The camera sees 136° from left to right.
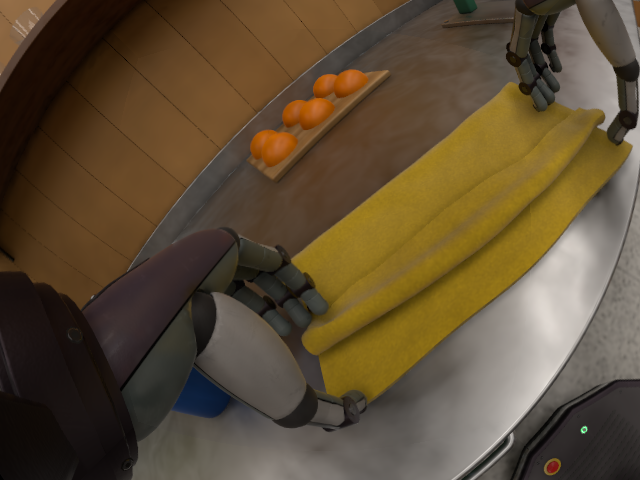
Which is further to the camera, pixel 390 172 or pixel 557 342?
pixel 390 172

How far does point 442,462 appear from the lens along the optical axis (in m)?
0.10

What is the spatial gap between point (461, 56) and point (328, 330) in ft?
1.50

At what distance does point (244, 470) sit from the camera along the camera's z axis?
0.17 meters

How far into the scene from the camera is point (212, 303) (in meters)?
0.08

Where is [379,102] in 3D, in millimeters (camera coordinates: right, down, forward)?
(95, -220, 386)

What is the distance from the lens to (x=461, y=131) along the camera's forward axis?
22.3 centimetres

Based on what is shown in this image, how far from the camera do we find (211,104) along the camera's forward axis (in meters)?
0.55

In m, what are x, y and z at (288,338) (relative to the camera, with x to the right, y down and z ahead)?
(-0.028, 0.088, 0.228)

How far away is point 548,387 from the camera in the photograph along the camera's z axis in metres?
0.09

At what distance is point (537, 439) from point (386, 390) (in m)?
0.76

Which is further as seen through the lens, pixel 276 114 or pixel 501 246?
pixel 276 114

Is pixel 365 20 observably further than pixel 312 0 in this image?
Yes

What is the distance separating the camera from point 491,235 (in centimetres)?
15.2

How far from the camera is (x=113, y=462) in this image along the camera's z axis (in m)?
0.03

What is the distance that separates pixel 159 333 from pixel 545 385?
17.7 centimetres

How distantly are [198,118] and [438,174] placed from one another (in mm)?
562

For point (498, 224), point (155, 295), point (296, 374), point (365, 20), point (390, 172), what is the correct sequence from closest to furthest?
point (155, 295), point (296, 374), point (498, 224), point (390, 172), point (365, 20)

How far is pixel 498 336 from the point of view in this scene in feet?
0.42

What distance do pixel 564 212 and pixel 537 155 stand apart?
5.2 cm

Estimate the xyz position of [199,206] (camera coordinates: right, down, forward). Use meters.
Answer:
(-0.305, -0.085, 0.630)

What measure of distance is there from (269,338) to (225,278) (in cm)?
3.1

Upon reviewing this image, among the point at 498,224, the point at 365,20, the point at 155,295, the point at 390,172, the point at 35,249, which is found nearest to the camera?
the point at 155,295
